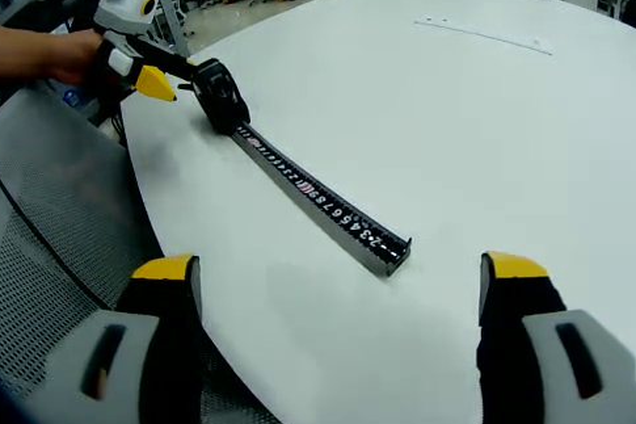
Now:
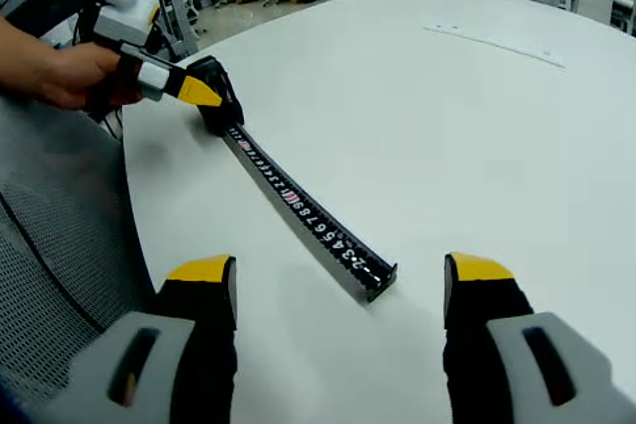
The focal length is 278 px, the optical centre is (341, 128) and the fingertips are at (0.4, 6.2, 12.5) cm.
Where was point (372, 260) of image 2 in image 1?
[388, 237]
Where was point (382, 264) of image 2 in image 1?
[397, 240]
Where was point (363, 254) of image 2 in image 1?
[379, 232]
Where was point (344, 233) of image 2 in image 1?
[359, 215]
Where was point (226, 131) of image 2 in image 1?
[234, 130]
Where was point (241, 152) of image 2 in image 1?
[252, 149]
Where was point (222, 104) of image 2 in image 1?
[228, 104]
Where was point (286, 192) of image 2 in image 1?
[301, 183]
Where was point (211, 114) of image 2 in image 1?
[218, 115]
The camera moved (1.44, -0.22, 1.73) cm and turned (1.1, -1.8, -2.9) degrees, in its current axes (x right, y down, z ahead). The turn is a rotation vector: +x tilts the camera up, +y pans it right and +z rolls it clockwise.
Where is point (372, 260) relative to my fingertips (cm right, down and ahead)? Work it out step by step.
Match in image 1: (388, 237)
Lens distortion: small
With the camera's turn undone = (388, 237) rotated by (-1.1, 1.8, 2.9) degrees = (392, 246)
Shift in x = 392 − 372 = 20 px
Pixels from centre = 392 − 341 = 51 px
Depth = (focal length × move right − pixels from centre × move ahead) / shift = (278 × 1.44 − 51 × 1.73) / 20 = (400.32 − 88.23) / 20 = 312.09 / 20 = 15.6 cm
Right of the camera ≈ 1.9 cm
Down from the camera ≈ 8.1 cm
From the fingertips = (right, down, depth) − fingertips = (1.9, 8.1, 15.6) − (0.4, 6.2, 12.5) = (1.5, 1.9, 3.1) cm
If I closed now, would that point be between the fingertips? no
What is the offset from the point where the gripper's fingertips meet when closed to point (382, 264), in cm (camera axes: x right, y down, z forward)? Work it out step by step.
Match in image 1: (397, 240)
Lens distortion: large, but it mostly cancels out here
With the camera's turn undone = (397, 240) rotated by (-1.1, 1.8, 2.9) degrees = (401, 250)
Shift in x = 401 − 382 = 19 px
Pixels from centre = 401 − 341 = 60 px
Depth = (focal length × move right − pixels from centre × move ahead) / shift = (278 × 1.44 − 60 × 1.73) / 19 = (400.32 − 103.8) / 19 = 296.52 / 19 = 15.6 cm
Right of the camera ≈ 2.5 cm
Down from the camera ≈ 8.4 cm
From the fingertips = (right, down, depth) − fingertips = (2.5, 8.4, 15.6) − (0.4, 6.2, 12.5) = (2.1, 2.2, 3.1) cm
If I closed now, would that point be between the fingertips? no
